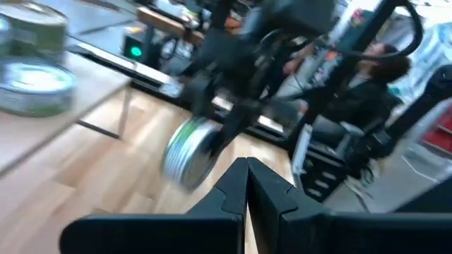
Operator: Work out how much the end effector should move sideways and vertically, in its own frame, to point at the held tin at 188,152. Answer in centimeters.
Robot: Move 5.2 centimeters left and 5.1 centimeters down.
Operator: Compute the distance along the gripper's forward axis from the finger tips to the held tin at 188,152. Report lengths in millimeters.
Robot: About 123 millimeters along the axis.
